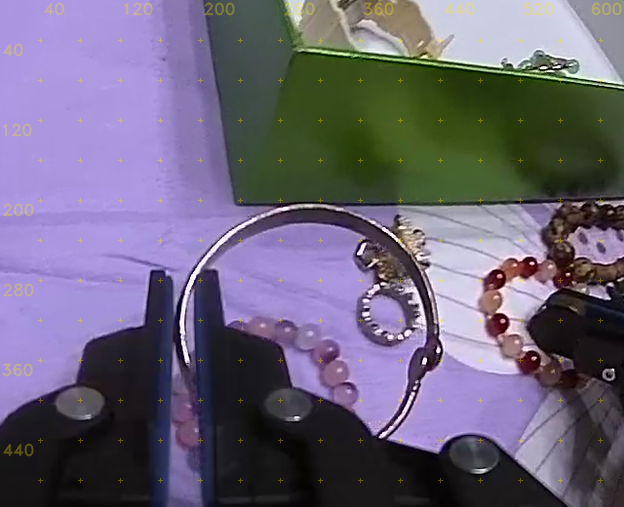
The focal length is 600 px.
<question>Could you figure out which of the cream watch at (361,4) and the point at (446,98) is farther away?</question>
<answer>The cream watch at (361,4)</answer>
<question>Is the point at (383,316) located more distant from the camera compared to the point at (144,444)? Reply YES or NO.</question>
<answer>YES</answer>
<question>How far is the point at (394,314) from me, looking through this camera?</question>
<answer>0.207 metres</answer>
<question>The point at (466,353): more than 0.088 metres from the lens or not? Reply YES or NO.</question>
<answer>YES</answer>
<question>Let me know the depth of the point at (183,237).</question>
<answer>0.194 metres</answer>
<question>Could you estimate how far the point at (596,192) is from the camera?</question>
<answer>0.269 metres</answer>
